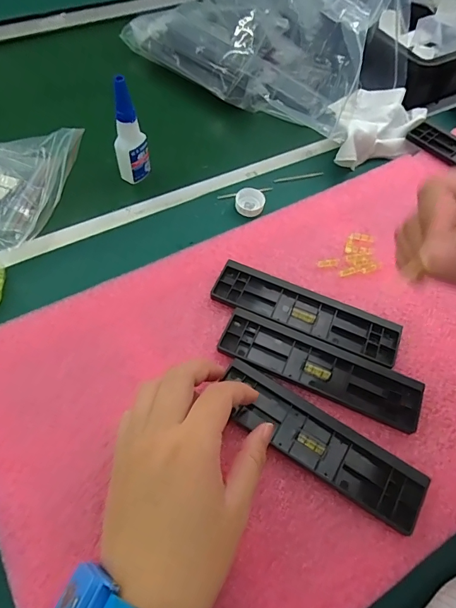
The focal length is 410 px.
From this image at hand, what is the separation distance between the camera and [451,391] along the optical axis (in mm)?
324

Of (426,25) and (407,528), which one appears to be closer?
(407,528)

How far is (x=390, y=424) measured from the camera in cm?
30.3

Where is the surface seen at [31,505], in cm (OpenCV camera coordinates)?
(-12.7, 13.1, 26.4)

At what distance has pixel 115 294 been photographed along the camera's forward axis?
1.140 ft

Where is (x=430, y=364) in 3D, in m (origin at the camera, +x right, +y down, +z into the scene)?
(0.167, 0.050, 0.335)

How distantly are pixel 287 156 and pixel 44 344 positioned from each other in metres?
0.344

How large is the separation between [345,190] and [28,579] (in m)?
0.417

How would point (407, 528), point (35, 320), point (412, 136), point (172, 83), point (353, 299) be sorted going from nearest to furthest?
point (407, 528), point (35, 320), point (353, 299), point (412, 136), point (172, 83)

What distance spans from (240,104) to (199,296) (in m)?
0.310

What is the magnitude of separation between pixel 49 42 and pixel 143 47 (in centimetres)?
16.1

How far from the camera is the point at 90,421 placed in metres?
0.295

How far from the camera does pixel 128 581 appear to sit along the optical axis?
0.627ft

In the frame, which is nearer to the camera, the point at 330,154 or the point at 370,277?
the point at 370,277

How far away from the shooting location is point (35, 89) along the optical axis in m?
0.572

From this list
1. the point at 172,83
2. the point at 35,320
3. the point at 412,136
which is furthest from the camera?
the point at 172,83

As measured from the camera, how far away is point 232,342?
1.078ft

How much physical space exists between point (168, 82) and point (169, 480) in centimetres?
55.6

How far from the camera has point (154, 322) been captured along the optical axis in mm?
338

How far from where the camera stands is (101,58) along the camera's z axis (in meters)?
0.614

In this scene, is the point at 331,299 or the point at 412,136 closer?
the point at 331,299

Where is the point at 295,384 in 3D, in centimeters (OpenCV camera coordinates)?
(5.2, 6.2, 31.4)

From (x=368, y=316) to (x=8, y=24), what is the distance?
66.7 centimetres
